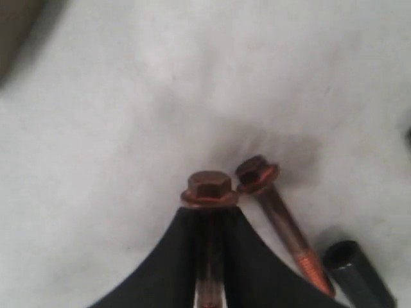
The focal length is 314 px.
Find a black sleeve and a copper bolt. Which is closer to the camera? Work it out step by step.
Black sleeve: pixel (357, 276), depth ≈ 13.4 cm
Copper bolt: pixel (207, 188), depth ≈ 10.6 cm
Depths: 10.6 < 13.4
Answer: copper bolt
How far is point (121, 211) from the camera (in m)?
0.131
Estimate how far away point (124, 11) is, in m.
0.123
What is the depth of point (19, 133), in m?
0.125
